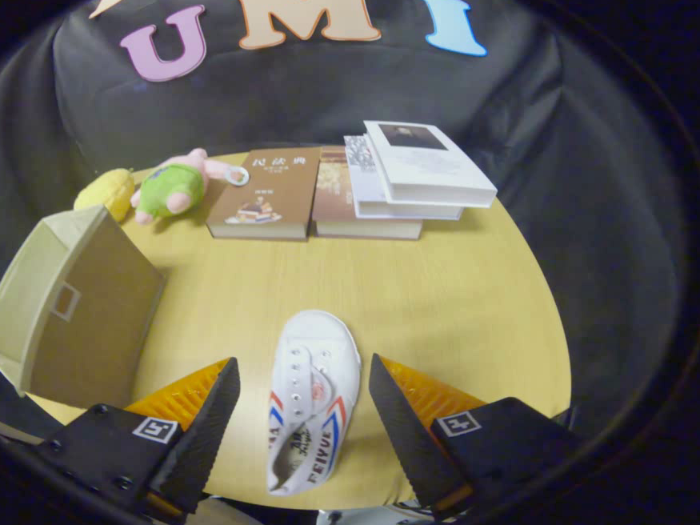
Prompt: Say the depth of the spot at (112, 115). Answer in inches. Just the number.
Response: 17.2

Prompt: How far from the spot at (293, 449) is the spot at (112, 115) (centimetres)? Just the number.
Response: 106.4

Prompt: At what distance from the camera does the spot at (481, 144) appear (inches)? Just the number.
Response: 23.8

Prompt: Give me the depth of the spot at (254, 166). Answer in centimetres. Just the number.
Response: 48.8

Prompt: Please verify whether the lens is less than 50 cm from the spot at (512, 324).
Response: yes

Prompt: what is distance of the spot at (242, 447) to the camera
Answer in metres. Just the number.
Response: 0.208

